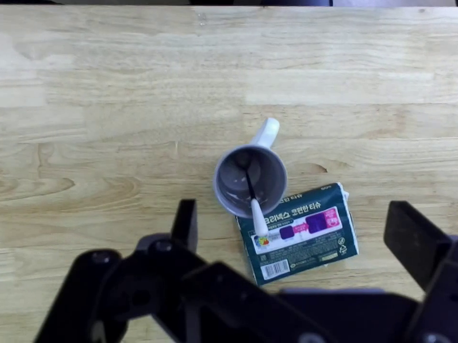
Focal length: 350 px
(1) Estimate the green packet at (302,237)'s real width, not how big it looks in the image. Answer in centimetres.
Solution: about 11.2 cm
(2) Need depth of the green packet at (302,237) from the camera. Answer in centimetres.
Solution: about 50.3 cm
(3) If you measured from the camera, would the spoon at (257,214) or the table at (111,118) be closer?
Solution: the spoon
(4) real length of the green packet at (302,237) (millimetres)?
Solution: about 158 mm
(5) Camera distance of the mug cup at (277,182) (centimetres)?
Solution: about 42.0 cm
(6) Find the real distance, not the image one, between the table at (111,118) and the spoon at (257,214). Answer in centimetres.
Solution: about 26.1 cm
